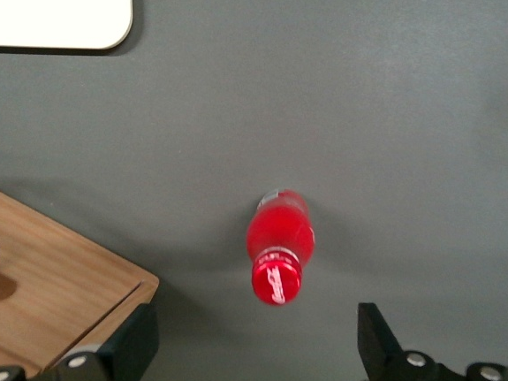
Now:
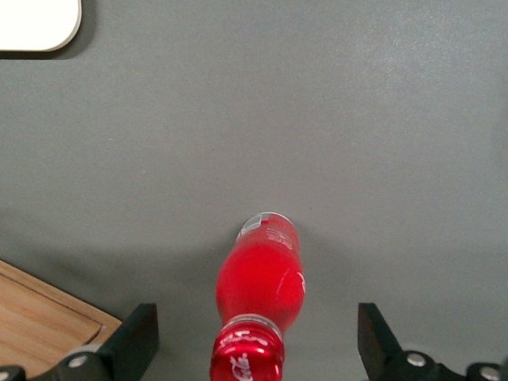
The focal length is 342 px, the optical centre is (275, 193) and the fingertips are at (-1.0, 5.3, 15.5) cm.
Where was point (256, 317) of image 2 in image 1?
[282, 248]
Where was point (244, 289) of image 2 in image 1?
[271, 232]
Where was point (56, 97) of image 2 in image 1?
[108, 88]
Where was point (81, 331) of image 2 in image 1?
[128, 280]
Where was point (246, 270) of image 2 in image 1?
[272, 222]
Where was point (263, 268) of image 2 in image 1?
[285, 221]
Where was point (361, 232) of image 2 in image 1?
[361, 206]
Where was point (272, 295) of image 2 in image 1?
[292, 238]
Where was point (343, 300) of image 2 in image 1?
[345, 265]
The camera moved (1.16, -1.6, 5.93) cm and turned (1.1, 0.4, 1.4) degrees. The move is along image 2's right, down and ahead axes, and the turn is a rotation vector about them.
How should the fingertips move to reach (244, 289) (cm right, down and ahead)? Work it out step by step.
Match in image 1: (271, 232)
Lens distortion: small
Corrected for the turn = (271, 232) rotated by (-1.1, -0.4, -1.4) degrees = (270, 239)
Disparity in y = 239 − 289 = -50 px
Pixels from centre = 239 − 193 = 46 px
Depth = (focal length × move down − pixels from centre × move ahead) ÷ disparity = (342 × (-1.6) − 46 × 5.93) ÷ (-50) = (-547.2 − 272.78) ÷ (-50) = -819.98 ÷ (-50) = 16.4 cm
Right of the camera = (x − centre x) × depth ÷ focal length = (244 − 275) × 16.4 ÷ 342 = -1.5 cm
Down from the camera = (y − centre y) × depth ÷ focal length = (289 − 193) × 16.4 ÷ 342 = 4.6 cm
From the fingertips = (right, down, depth) − fingertips = (-1.5, 4.6, 16.4) − (-1.0, 5.3, 15.5) = (-0.5, -0.7, 0.9) cm
If I closed now, would that point be between the fingertips? maybe
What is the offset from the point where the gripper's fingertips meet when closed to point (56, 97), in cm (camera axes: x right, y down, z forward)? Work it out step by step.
Match in image 1: (108, 88)
Lens distortion: small
Corrected for the turn = (108, 88) rotated by (-1.1, -0.4, -1.4) degrees = (104, 99)
Disparity in x = 104 − 56 = 48 px
Pixels from centre = 104 − 275 = -171 px
Depth = (focal length × move right − pixels from centre × move ahead) ÷ disparity = (342 × 1.16 − (-171) × 5.93) ÷ 48 = (396.72 − (-1014.03)) ÷ 48 = 1410.75 ÷ 48 = 29.4 cm
Right of the camera ≈ -19.0 cm
Down from the camera ≈ -8.3 cm
From the fingertips = (right, down, depth) − fingertips = (-19.0, -8.3, 29.4) − (-1.0, 5.3, 15.5) = (-18.0, -13.6, 13.9) cm
If I closed now, would that point be between the fingertips? no
